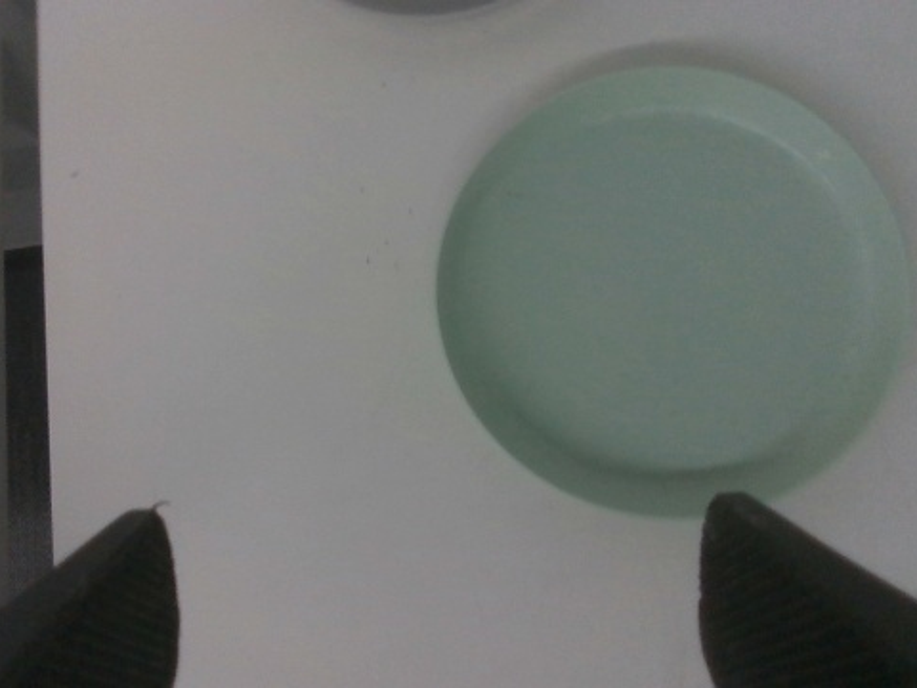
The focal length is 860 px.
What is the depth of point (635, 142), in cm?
38.4
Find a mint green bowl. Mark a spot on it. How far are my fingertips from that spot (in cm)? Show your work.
Where the fingertips would meet: pixel (437, 570), depth ~ 11.9 cm
Mint green bowl: pixel (675, 287), depth ~ 37.0 cm
Forward = object depth - fingertip depth = 37.0 - 11.9 = 25.1 cm
Right of the fingertips ~ 11.0 cm
Down from the fingertips ~ -5.5 cm
Distance = sqrt(forward**2 + right**2 + down**2) = sqrt(25.1**2 + 11.0**2 + (-5.5)**2) = 28.0 cm
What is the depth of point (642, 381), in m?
0.365
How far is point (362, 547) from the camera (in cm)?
37.0
